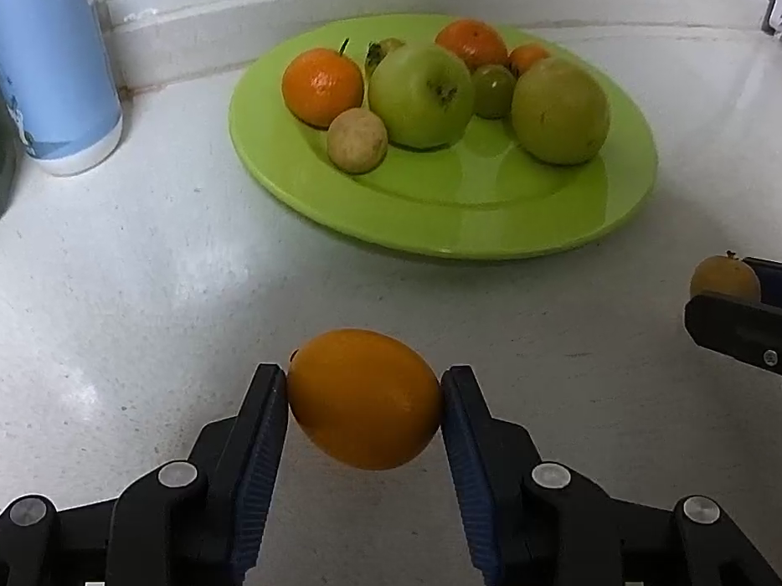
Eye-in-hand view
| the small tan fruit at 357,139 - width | 3 centimetres |
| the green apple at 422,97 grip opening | 5 centimetres |
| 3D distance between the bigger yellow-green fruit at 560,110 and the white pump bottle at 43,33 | 24 centimetres |
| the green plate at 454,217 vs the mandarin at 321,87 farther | the mandarin |
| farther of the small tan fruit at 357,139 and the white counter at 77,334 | the small tan fruit |
